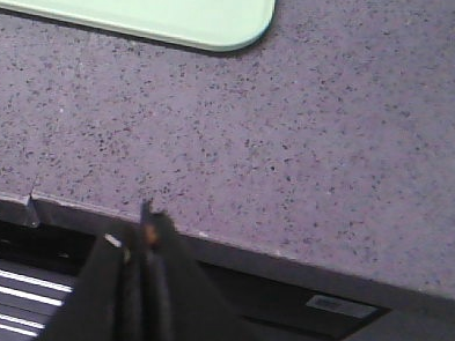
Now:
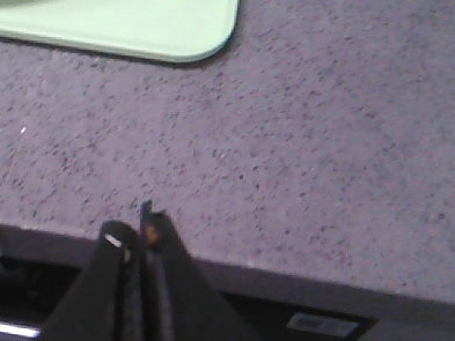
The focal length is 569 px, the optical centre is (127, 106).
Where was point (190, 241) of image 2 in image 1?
[219, 227]
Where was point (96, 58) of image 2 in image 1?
[133, 42]
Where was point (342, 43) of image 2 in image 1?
[380, 38]
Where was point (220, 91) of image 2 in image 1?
[255, 82]
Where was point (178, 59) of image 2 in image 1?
[214, 48]
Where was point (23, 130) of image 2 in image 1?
[62, 110]
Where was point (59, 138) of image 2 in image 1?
[96, 120]
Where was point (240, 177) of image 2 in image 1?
[271, 168]
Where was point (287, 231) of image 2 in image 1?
[315, 224]
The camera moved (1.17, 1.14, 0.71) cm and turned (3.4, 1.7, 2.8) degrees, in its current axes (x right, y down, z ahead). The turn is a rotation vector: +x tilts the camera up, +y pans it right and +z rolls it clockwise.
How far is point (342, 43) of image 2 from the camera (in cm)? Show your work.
In image 1: (380, 38)
Lens distortion: small
With the camera's turn undone = (380, 38) rotated by (-3.4, -1.7, -2.8) degrees = (356, 61)
Shift in y = 61 − 43 = 18 px
Pixels from centre = 61 − 106 = -45 px
Depth = (focal length × move down − pixels from centre × move ahead) / shift = (569 × 1.14 − (-45) × 0.71) / 18 = (648.66 − (-31.95)) / 18 = 680.61 / 18 = 37.8 cm
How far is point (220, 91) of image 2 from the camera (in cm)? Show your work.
In image 1: (255, 82)
Lens distortion: small
With the camera's turn undone = (255, 82) rotated by (-3.4, -1.7, -2.8) degrees = (237, 110)
Shift in y = 110 − 91 = 19 px
Pixels from centre = 110 − 106 = 4 px
Depth = (focal length × move down − pixels from centre × move ahead) / shift = (569 × 1.14 − 4 × 0.71) / 19 = (648.66 − 2.84) / 19 = 645.82 / 19 = 34.0 cm
